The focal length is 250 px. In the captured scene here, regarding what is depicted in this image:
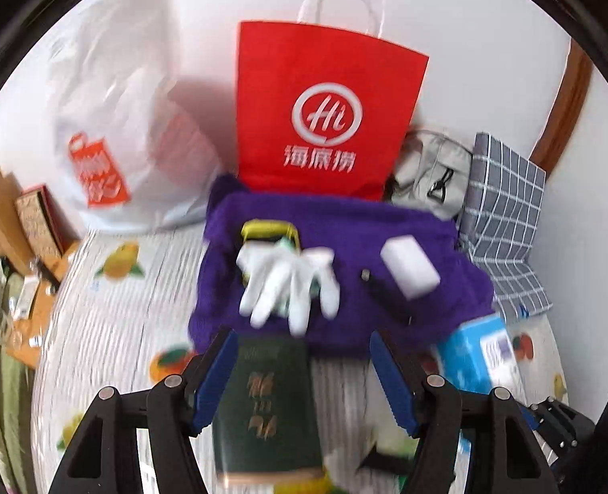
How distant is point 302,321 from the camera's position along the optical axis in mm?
232

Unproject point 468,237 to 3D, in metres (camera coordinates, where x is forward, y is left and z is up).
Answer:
(0.324, -0.256, 0.020)

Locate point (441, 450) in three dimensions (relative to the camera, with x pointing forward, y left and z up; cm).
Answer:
(3.9, -3.6, -5.1)

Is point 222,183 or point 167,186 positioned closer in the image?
point 167,186

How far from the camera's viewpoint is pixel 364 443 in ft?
0.587

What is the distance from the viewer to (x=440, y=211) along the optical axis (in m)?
0.372

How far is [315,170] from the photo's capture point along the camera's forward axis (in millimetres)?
337

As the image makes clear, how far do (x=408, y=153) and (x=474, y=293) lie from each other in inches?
9.63

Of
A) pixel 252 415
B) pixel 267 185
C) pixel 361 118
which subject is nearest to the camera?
pixel 252 415

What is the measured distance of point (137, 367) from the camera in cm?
19.3

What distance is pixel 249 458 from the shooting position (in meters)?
0.119

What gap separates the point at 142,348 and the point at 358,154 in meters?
0.361

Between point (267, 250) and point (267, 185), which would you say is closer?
point (267, 250)

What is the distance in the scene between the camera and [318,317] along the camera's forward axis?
25.6 centimetres

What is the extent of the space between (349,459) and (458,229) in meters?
0.363

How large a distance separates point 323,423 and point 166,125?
1.128ft

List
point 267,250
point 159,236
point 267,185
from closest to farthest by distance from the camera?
point 267,250 → point 159,236 → point 267,185

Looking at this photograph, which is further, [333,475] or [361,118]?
[361,118]

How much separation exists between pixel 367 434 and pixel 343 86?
1.251 feet

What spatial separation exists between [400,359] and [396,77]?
30.4cm

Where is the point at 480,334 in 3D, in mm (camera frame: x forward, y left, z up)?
(209, -198, -93)

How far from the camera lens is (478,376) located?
181 mm

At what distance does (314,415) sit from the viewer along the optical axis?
148 millimetres
